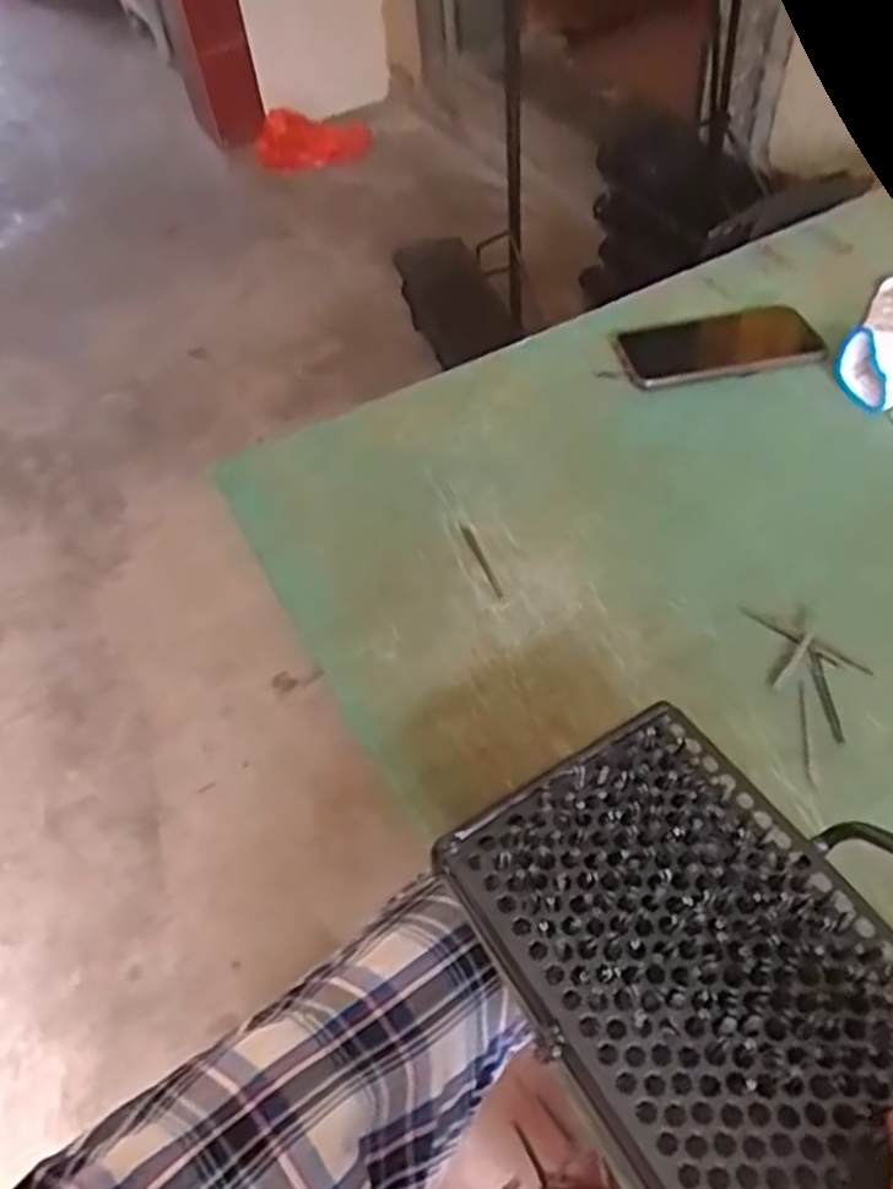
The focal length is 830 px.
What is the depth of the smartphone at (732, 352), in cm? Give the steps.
Opposite edges: (623, 367), (817, 332)
Actual size parallel to the image plane ≈ 16.9 cm
Size in the image = sqrt((817 - 623)^2 + (367 - 332)^2) = 197 px
Distance = focal length * actual size / size in the image = 830 * 16.9 / 197 = 71.2 cm
